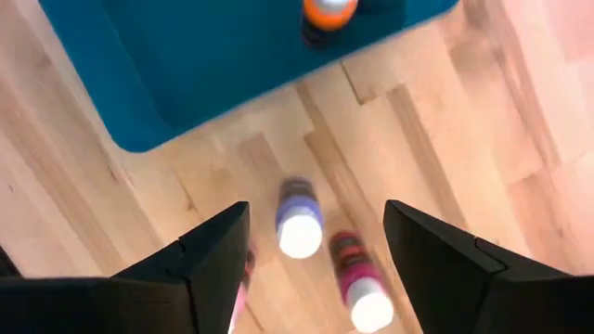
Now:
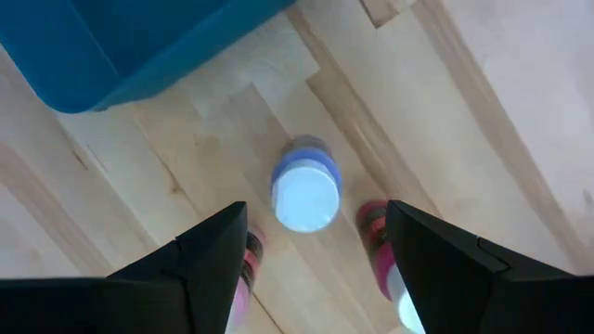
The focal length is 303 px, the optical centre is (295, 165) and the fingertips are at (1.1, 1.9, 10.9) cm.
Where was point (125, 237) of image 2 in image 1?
[142, 241]
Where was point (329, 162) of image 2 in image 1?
[313, 199]
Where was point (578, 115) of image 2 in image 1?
[493, 182]
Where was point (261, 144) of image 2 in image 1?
[263, 179]
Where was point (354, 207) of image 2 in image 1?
[328, 236]
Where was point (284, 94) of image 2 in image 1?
[285, 144]
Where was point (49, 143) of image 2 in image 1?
[89, 158]
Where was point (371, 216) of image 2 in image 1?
[341, 244]
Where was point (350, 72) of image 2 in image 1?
[337, 135]
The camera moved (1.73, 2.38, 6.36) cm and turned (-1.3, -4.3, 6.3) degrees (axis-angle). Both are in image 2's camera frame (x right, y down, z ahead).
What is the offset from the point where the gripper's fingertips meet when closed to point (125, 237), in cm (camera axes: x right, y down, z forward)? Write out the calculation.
In image 1: (142, 241)
Lens distortion: small
Without the rotation = (142, 241) rotated by (1.3, 4.3, -6.3) degrees = (179, 246)
Parallax in x = 179 − 125 = 54 px
Pixels from centre = 179 − 295 = -116 px
Depth = (focal length × move right − pixels from centre × move ahead) / parallax = (303 × 1.73 − (-116) × 6.36) / 54 = (524.19 − (-737.76)) / 54 = 1261.95 / 54 = 23.4 cm
Right of the camera = (x − centre x) × depth / focal length = (125 − 295) × 23.4 / 303 = -13.1 cm
Down from the camera = (y − centre y) × depth / focal length = (237 − 165) × 23.4 / 303 = 5.6 cm
Offset = (right, down, depth) − fingertips = (-13.1, 5.6, 23.4) − (1.1, 1.9, 10.9) = (-14.2, 3.7, 12.5) cm
Would the fingertips close on that exact spot? no
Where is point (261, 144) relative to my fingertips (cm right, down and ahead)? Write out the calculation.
In image 1: (263, 179)
Lens distortion: small
Without the rotation = (263, 179) rotated by (1.3, 4.3, -6.3) degrees = (287, 174)
Parallax in y = 174 − 144 = 30 px
Pixels from centre = 174 − 165 = 9 px
Depth = (focal length × move down − pixels from centre × move ahead) / parallax = (303 × 2.38 − 9 × 6.36) / 30 = (721.14 − 57.24) / 30 = 663.9 / 30 = 22.1 cm
Right of the camera = (x − centre x) × depth / focal length = (261 − 295) × 22.1 / 303 = -2.5 cm
Down from the camera = (y − centre y) × depth / focal length = (144 − 165) × 22.1 / 303 = -1.5 cm
Offset = (right, down, depth) − fingertips = (-2.5, -1.5, 22.1) − (1.1, 1.9, 10.9) = (-3.6, -3.4, 11.2) cm
Would the fingertips close on that exact spot? no
